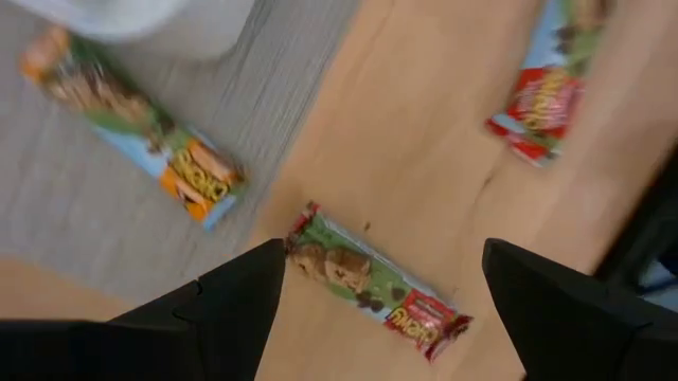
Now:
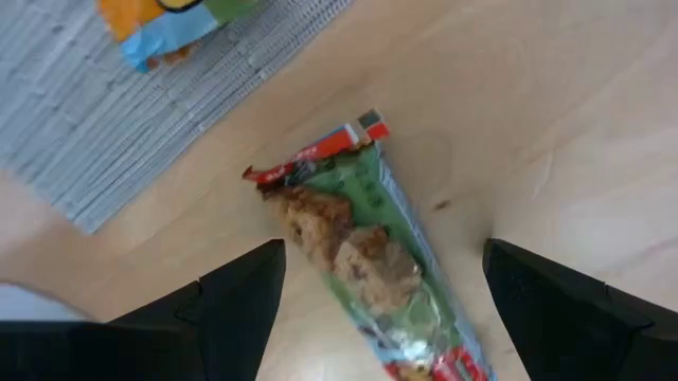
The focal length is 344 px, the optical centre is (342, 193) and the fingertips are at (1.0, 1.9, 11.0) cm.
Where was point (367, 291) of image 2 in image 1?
[348, 282]
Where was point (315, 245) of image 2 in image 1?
[313, 270]
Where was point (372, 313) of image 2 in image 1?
[357, 292]
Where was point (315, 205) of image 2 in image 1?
[304, 251]
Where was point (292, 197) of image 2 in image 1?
[294, 253]
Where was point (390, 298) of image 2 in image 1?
[361, 280]
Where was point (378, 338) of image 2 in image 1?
[369, 306]
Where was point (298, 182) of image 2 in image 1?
[293, 245]
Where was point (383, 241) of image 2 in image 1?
[342, 253]
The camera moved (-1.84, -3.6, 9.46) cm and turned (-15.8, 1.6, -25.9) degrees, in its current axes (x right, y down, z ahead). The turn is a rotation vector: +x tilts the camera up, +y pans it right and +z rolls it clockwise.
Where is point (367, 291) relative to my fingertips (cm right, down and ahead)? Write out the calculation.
Match in image 1: (348, 282)
Lens distortion: small
Corrected for the turn = (348, 282) rotated by (15.8, -1.6, 25.9) degrees = (321, 180)
Parallax in y = 180 - 291 = -111 px
Pixels from centre = 180 - 193 = -13 px
Depth = (focal length * move down - pixels from centre * move ahead) / parallax = (344 * (-3.6) - (-13) * 9.46) / (-111) = (-1238.4 - (-122.98)) / (-111) = -1115.42 / (-111) = 10.0 cm
Right of the camera = (x - centre x) * depth / focal length = (367 - 342) * 10.0 / 344 = 0.7 cm
Down from the camera = (y - centre y) * depth / focal length = (291 - 193) * 10.0 / 344 = 2.8 cm
Offset = (right, down, depth) - fingertips = (0.7, 2.8, 10.0) - (1.0, 1.9, 11.0) = (-0.3, 0.9, -1.0) cm
Between the fingers? yes
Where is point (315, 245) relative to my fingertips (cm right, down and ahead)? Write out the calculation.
Match in image 1: (313, 270)
Lens distortion: small
Corrected for the turn = (313, 270) rotated by (15.8, -1.6, 25.9) degrees = (295, 155)
Parallax in y = 155 - 245 = -90 px
Pixels from centre = 155 - 193 = -38 px
Depth = (focal length * move down - pixels from centre * move ahead) / parallax = (344 * (-3.6) - (-38) * 9.46) / (-90) = (-1238.4 - (-359.48)) / (-90) = -878.92 / (-90) = 9.8 cm
Right of the camera = (x - centre x) * depth / focal length = (315 - 342) * 9.8 / 344 = -0.8 cm
Down from the camera = (y - centre y) * depth / focal length = (245 - 193) * 9.8 / 344 = 1.5 cm
Offset = (right, down, depth) - fingertips = (-0.8, 1.5, 9.8) - (1.0, 1.9, 11.0) = (-1.8, -0.4, -1.2) cm
Between the fingers? yes
